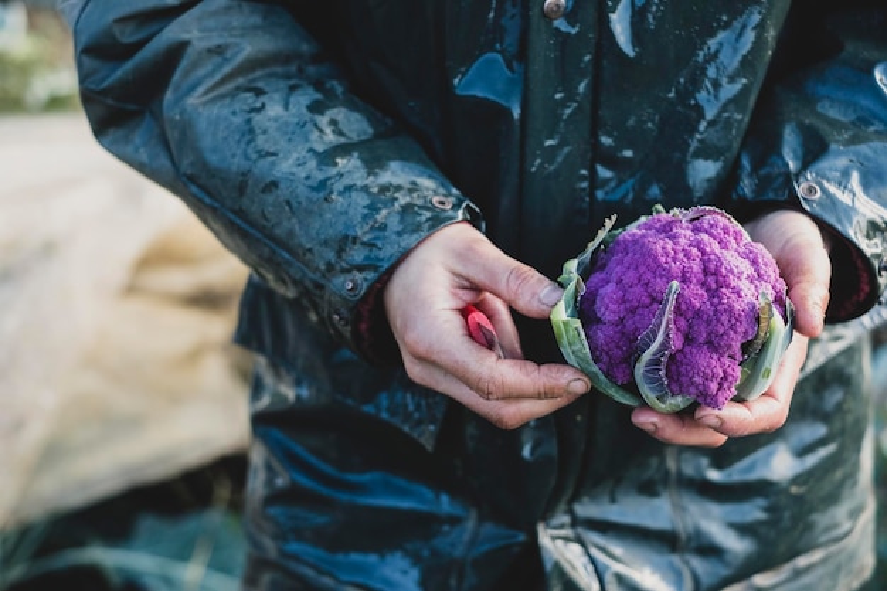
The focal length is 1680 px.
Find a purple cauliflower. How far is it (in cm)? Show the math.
Position in the image: (675, 312)
Opposite edges: (556, 309), (791, 315)
Size in pixels = sqrt((791 - 556)^2 + (315 - 309)^2) = 235 px
Real size ≈ 13.5 cm
Distance = focal length * real size / size in pixels = 1680 * 13.5 / 235 = 96.5 cm
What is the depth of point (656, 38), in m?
1.020
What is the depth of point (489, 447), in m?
1.085
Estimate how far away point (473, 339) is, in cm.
97.0
